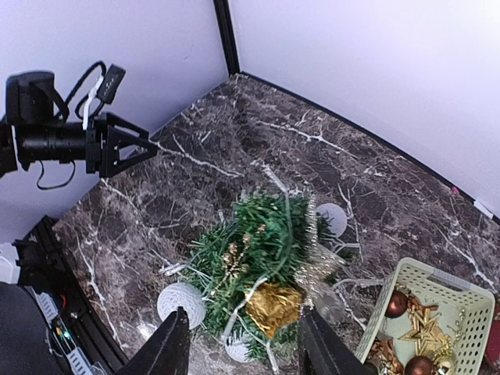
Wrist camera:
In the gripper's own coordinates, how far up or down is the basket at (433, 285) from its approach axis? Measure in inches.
Down by 8.4 inches
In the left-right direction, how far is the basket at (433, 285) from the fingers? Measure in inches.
Right by 12.6 inches
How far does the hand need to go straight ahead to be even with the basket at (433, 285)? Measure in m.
0.187 metres
